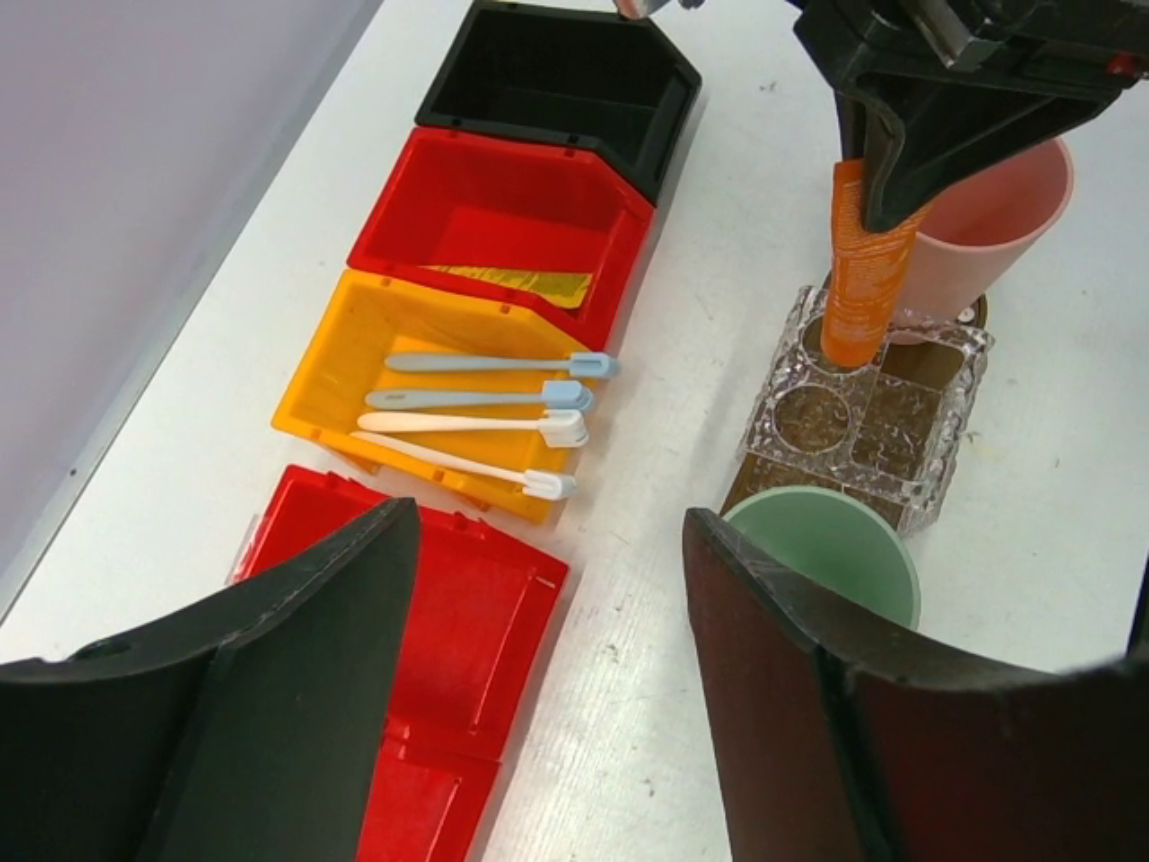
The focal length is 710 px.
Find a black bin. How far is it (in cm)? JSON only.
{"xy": [596, 81], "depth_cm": 56.2}
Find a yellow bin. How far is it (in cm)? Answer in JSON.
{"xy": [381, 315], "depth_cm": 51.2}
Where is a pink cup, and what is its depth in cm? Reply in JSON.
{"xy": [982, 223], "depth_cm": 39.1}
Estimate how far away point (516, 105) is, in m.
0.594
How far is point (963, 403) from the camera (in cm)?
34.4
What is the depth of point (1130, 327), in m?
0.447
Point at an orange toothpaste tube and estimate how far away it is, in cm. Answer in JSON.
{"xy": [871, 261], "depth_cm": 27.3}
